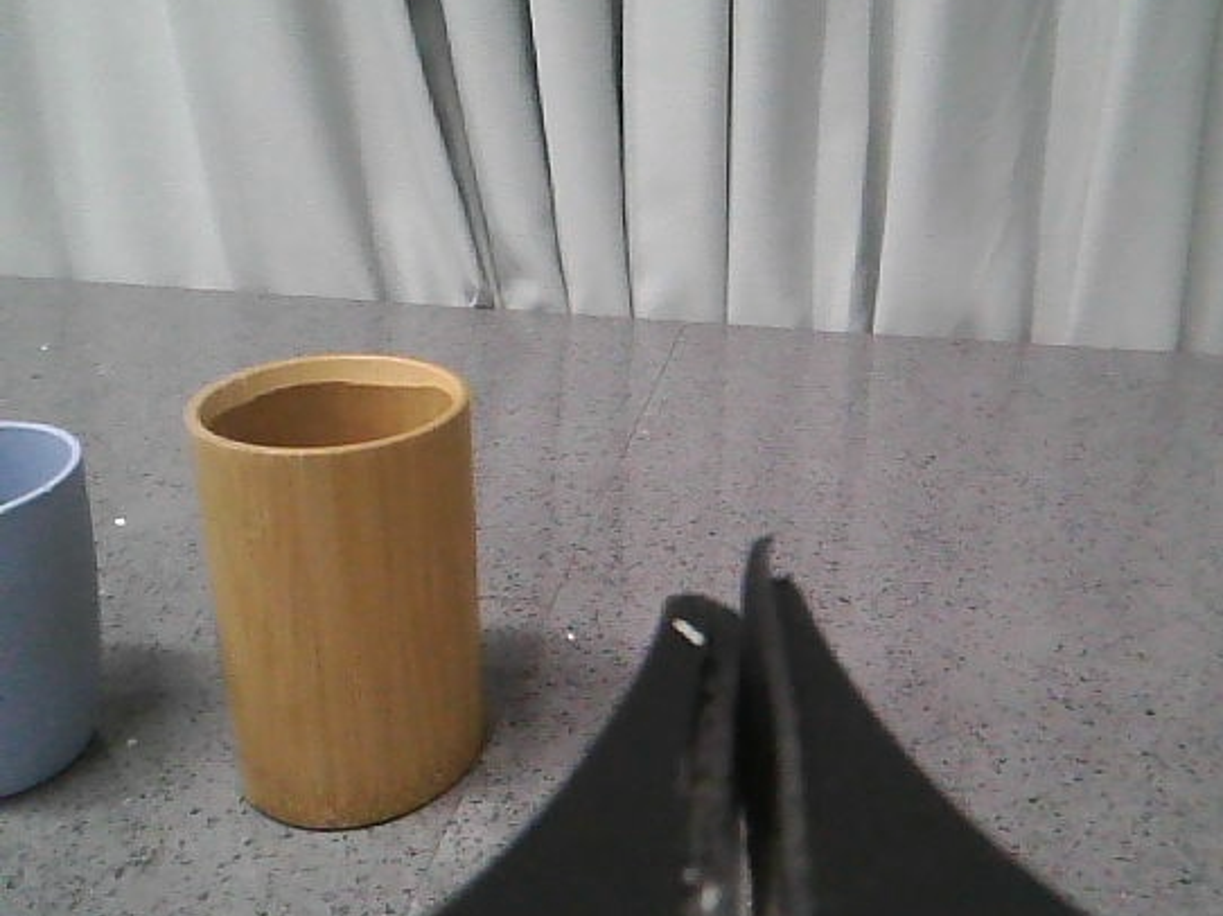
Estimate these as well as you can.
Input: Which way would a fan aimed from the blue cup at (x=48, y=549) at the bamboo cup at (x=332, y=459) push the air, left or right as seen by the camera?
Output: right
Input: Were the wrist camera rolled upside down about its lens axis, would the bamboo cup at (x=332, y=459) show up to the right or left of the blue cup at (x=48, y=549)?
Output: left
